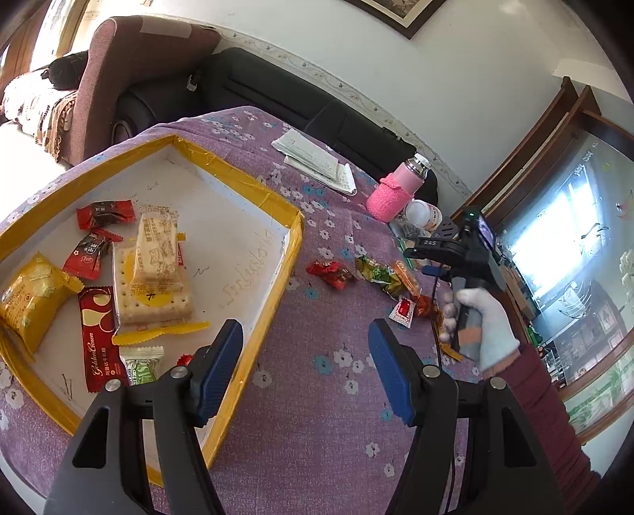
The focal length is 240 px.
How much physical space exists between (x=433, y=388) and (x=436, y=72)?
1.967m

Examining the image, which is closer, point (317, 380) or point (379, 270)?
point (317, 380)

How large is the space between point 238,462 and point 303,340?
5.53 inches

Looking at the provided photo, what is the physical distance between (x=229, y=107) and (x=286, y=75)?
0.419 metres

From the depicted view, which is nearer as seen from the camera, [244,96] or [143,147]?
[143,147]

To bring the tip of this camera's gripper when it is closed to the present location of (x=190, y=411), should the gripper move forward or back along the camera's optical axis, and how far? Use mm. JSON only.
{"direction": "back", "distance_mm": 72}

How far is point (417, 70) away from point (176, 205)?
5.980 ft

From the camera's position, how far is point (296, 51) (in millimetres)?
1224

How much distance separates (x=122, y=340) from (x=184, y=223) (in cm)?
15.0

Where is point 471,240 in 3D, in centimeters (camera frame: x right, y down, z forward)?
(22.3, -2.6, 27.3)

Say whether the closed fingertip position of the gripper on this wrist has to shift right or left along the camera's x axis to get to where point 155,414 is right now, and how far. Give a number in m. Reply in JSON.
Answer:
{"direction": "left", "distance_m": 0.045}

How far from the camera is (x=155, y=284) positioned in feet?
0.532

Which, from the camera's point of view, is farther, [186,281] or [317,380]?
[317,380]

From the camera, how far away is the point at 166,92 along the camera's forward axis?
0.931 m

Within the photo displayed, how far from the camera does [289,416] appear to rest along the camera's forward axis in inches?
7.16

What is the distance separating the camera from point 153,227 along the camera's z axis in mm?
187

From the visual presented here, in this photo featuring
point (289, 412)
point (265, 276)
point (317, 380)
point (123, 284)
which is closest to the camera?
point (123, 284)

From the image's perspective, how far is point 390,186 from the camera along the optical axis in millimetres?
503

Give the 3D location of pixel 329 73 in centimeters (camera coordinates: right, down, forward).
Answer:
(17.0, -127.3, 131.3)

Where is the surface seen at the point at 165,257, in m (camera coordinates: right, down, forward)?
(-0.114, -0.002, 0.175)

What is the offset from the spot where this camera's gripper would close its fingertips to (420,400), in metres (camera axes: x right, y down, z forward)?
(0.037, 0.010, -0.069)

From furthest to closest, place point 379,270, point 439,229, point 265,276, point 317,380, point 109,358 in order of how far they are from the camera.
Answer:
point 439,229
point 379,270
point 265,276
point 317,380
point 109,358

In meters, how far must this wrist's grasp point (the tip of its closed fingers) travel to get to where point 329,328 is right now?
0.153

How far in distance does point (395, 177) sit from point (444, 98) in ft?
4.901

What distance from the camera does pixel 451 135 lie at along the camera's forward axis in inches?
56.57

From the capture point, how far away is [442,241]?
0.301 metres

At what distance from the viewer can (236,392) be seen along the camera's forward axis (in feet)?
0.461
